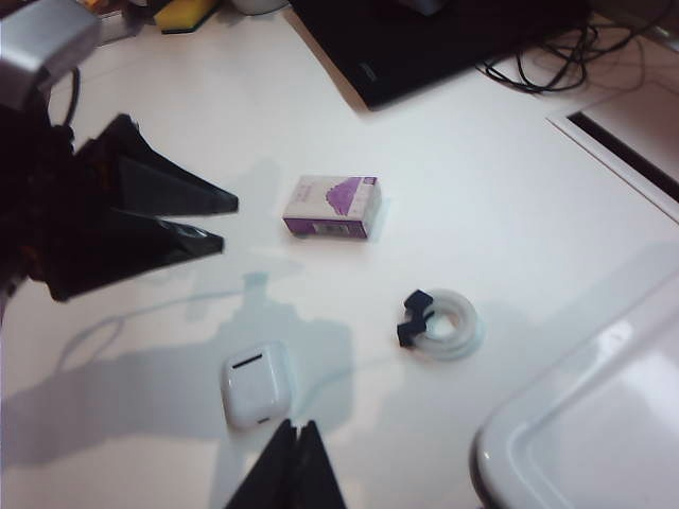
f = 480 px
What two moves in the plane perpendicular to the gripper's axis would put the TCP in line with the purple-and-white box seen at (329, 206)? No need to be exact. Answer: 1 cm to the left and 10 cm down.
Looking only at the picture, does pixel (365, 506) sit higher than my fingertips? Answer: No.
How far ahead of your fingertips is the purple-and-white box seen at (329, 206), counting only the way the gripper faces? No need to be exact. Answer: Roughly 31 cm.
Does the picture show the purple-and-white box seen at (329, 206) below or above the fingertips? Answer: Above.
